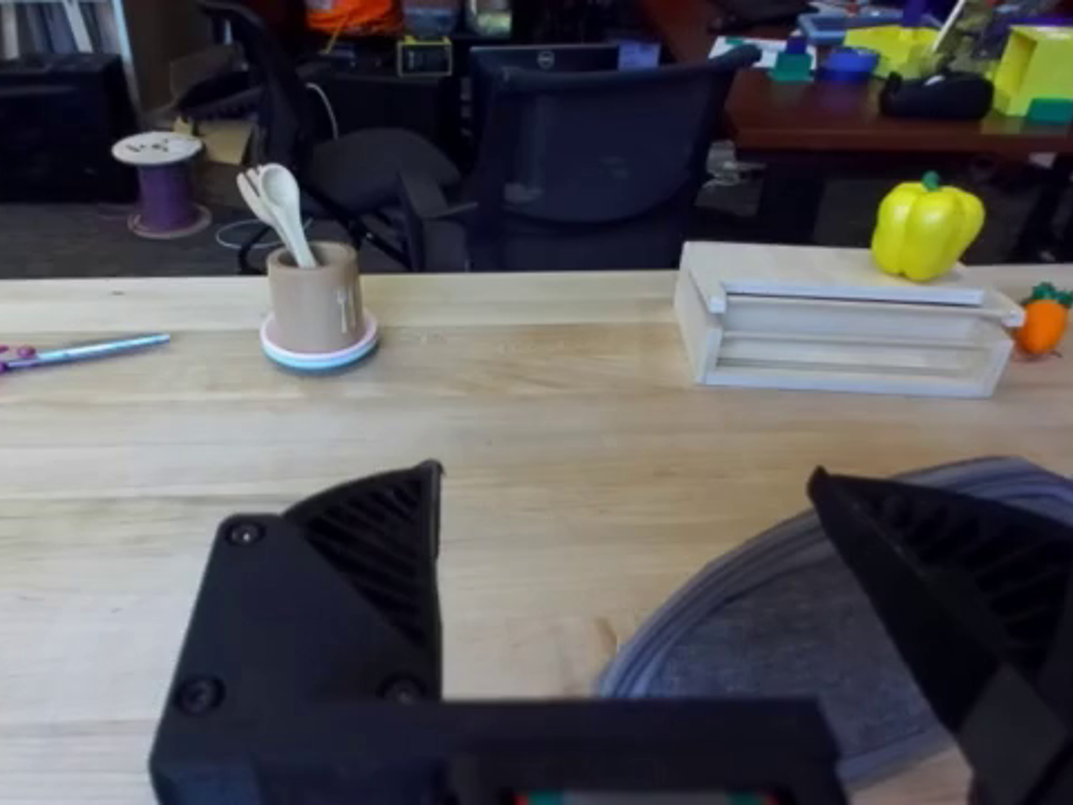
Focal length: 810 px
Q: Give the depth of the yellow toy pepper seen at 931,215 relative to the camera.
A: I'd say 49.6 cm.
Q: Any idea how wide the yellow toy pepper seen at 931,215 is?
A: roughly 5.6 cm
